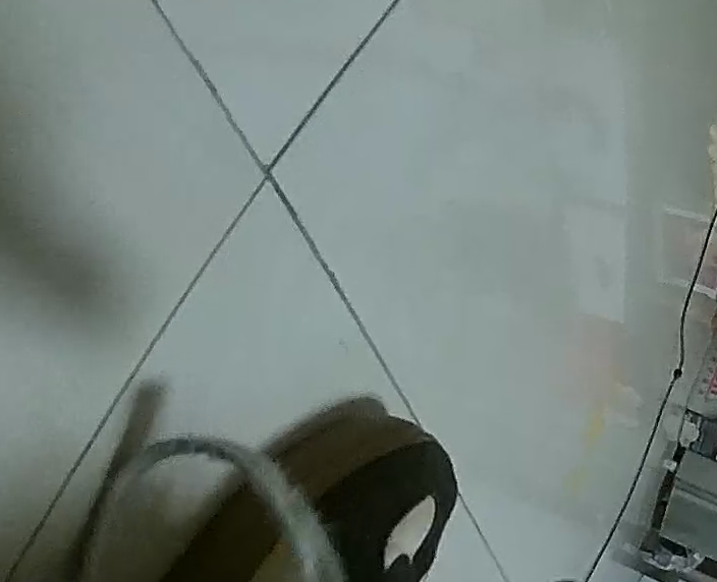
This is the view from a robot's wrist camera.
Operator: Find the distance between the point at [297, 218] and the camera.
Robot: Approximately 9.2 in.
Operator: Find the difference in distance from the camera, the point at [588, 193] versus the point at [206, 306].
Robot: 11.3 in behind.
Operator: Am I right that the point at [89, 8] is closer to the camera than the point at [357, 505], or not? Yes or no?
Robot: Yes
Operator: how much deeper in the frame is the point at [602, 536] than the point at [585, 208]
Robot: 28.3 in behind.
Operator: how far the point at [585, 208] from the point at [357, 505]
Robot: About 12.9 in, straight-line.
